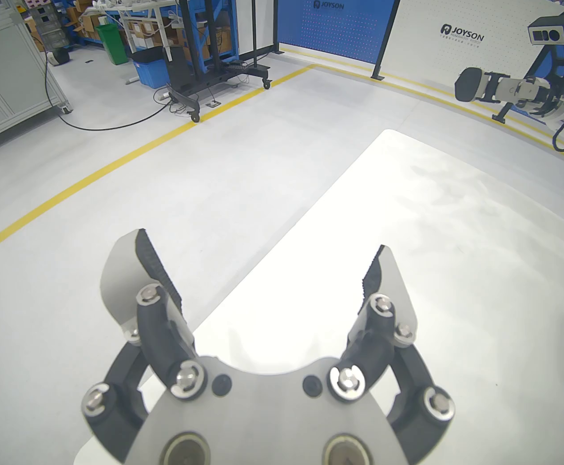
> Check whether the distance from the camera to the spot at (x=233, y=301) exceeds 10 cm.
yes
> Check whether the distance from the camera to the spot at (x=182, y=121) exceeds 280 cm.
no
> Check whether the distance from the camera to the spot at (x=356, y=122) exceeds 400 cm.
no
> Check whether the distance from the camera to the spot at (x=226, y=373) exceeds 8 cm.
no
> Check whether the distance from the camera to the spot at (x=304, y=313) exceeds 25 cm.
yes
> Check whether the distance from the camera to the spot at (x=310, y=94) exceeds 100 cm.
yes
